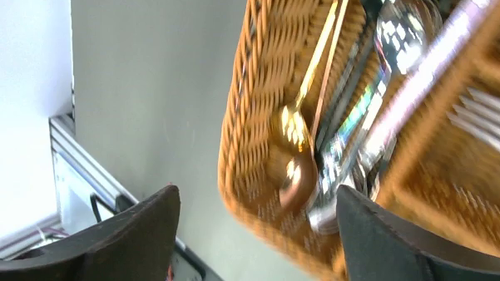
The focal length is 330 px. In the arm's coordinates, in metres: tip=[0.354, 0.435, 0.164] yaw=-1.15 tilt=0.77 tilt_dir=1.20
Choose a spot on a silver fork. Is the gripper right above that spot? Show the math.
Silver fork: at (496, 121)
Spot straight below the gripper: (352, 128)
Offset right in the picture ≈ 0.087 m
Offset up in the picture ≈ 0.019 m
Picture right, in the arm's axes = (cos(yaw), sin(yaw)) = (cos(-1.15), sin(-1.15)) = (0.408, -0.913)
Picture up, in the arm's axes = (-sin(yaw), cos(yaw)) = (0.913, 0.408)
Move = offset right × picture right + offset up × picture up = 0.087 × (0.408, -0.913) + 0.019 × (0.913, 0.408) = (0.053, -0.072) m
Goal = tip + move = (0.354, 0.435) + (0.053, -0.072) = (0.407, 0.363) m
Length of the move = √(0.053² + (-0.072)²) = 0.089 m
Lined up (within 0.02 m)? 0.089 ≥ 0.02, so no
